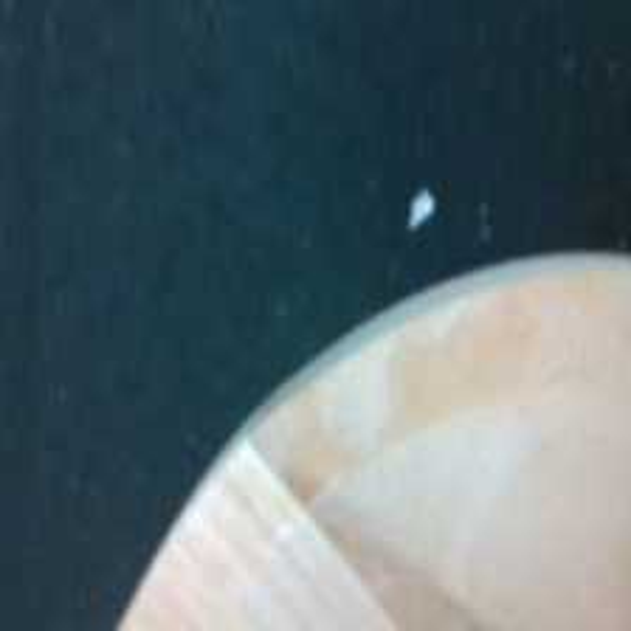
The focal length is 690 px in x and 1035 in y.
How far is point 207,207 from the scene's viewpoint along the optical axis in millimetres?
81

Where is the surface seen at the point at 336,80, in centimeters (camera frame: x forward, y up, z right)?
(7.8, 1.8, 0.1)

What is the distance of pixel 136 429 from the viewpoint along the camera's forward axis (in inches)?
3.34

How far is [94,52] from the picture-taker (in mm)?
79

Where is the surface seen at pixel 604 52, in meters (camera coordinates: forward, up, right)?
(0.075, 0.019, 0.030)

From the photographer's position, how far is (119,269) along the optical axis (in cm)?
8.2

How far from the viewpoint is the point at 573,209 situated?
0.08 metres

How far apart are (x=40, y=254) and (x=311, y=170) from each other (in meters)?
0.03

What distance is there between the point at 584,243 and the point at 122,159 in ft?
0.17

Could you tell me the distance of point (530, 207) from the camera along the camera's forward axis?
0.255 ft

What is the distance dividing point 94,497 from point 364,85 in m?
0.05

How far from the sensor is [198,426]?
0.276 ft

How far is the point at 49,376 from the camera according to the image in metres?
0.09

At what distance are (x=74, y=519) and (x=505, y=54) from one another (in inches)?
2.49

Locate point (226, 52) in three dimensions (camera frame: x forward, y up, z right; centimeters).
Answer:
(7.8, 2.0, -1.1)

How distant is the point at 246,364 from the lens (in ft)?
0.27
